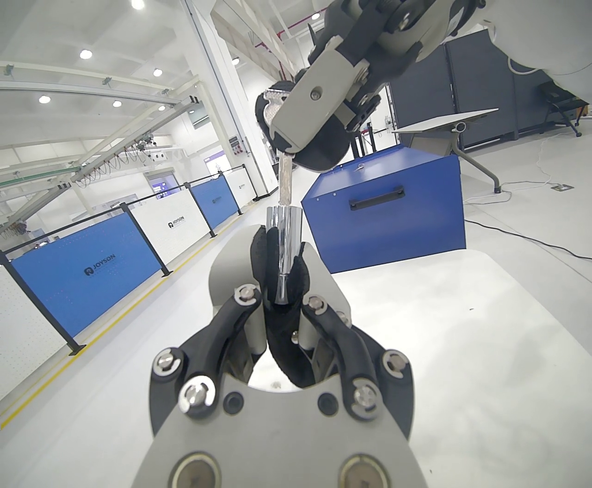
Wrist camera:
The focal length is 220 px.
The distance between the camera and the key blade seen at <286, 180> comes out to 0.13 m.
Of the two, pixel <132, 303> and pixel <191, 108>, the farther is pixel <191, 108>.
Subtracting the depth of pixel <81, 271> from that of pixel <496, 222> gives -0.80 m.
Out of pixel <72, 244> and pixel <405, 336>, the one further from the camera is pixel <72, 244>.
